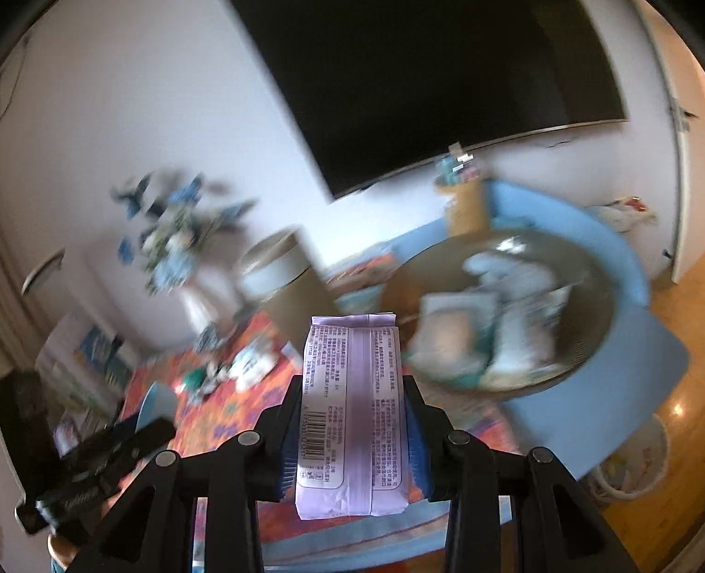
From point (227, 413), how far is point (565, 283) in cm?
49.4

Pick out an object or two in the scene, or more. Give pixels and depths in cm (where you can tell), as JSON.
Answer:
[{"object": "lilac tissue packet", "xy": [351, 413], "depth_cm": 9.8}, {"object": "large brown bowl", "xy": [596, 306]}]

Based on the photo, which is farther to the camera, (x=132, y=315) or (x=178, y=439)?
(x=132, y=315)

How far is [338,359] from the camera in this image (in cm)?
11.4

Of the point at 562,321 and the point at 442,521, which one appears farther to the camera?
the point at 562,321

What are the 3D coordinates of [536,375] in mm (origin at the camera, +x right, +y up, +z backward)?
(147, -68, -184)

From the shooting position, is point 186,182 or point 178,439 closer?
point 178,439

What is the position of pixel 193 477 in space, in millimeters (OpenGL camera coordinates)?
(-44, -51, -56)

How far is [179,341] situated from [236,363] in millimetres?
394

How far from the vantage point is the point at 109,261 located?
0.545 m

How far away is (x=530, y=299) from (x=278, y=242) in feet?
0.773

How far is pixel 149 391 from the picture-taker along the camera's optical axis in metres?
0.155

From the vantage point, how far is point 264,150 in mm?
520

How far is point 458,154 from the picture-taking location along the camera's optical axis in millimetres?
461

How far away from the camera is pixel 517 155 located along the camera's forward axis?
1.921 feet

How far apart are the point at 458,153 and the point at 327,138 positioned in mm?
237

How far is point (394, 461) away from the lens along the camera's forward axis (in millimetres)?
86

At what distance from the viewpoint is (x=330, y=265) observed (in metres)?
0.658
